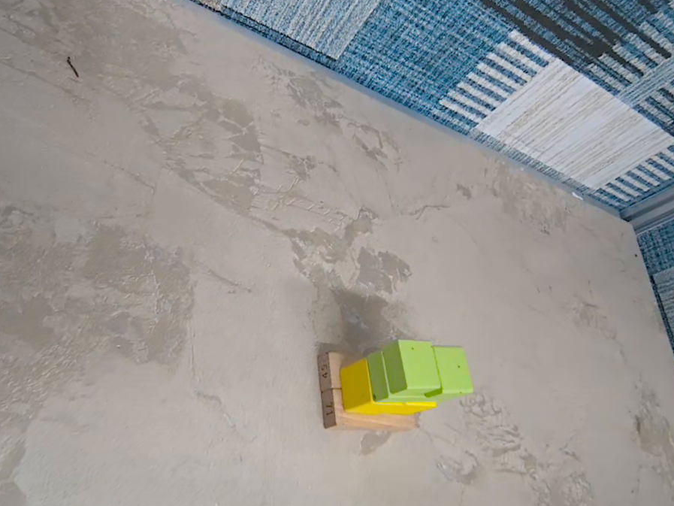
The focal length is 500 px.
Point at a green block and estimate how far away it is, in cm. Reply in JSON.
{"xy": [407, 376], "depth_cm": 31.0}
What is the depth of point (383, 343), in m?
0.414
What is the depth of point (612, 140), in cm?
65.2
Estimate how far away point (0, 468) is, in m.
0.255
